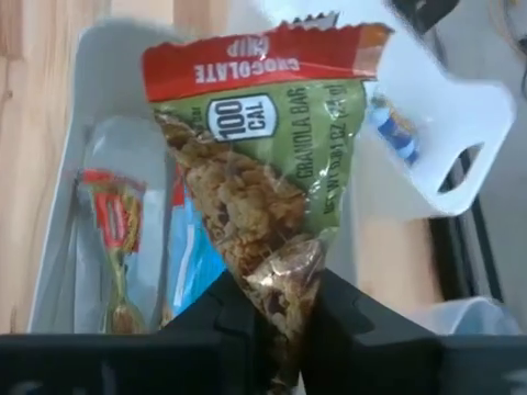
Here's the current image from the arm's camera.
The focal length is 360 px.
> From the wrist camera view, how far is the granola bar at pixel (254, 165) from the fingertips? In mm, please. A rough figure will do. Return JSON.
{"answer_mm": 46}
